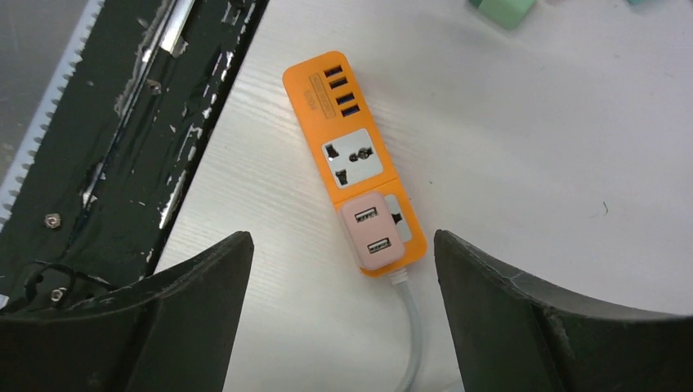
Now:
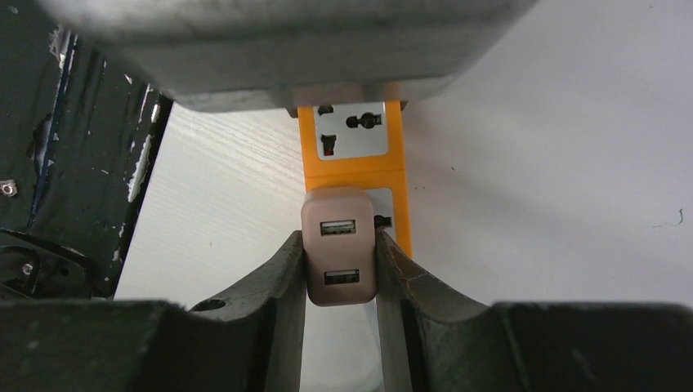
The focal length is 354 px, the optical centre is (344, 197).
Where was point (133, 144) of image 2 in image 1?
[170, 178]
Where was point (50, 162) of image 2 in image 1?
[93, 198]
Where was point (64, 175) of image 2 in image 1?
[104, 208]
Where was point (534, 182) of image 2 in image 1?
[493, 188]
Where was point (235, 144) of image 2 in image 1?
[257, 174]
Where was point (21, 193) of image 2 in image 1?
[63, 225]
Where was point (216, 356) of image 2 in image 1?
on the gripper
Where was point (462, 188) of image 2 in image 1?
[440, 197]
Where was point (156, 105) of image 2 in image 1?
[193, 147]
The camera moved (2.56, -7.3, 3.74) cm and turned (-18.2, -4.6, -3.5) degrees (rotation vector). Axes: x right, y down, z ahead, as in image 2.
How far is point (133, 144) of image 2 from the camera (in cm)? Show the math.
Same point in image 1: (170, 178)
Lens distortion: small
Corrected for the turn = (170, 178) rotated by (18.2, 4.6, 3.5) degrees = (198, 52)
Disparity in y = 52 - 144 = -92 px
Pixels from centre = 52 - 197 = -145 px
Depth = (focal length * move down - pixels from centre * move ahead) / disparity = (354 * (-7.3) - (-145) * 3.74) / (-92) = (-2584.2 - (-542.3)) / (-92) = -2041.9 / (-92) = 22.2 cm
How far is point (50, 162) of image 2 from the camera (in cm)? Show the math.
Same point in image 1: (93, 198)
Lens distortion: small
Corrected for the turn = (93, 198) rotated by (18.2, 4.6, 3.5) degrees = (125, 70)
Disparity in y = 70 - 162 = -92 px
Pixels from centre = 70 - 197 = -127 px
Depth = (focal length * move down - pixels from centre * move ahead) / disparity = (354 * (-7.3) - (-127) * 3.74) / (-92) = (-2584.2 - (-474.98)) / (-92) = -2109.22 / (-92) = 22.9 cm
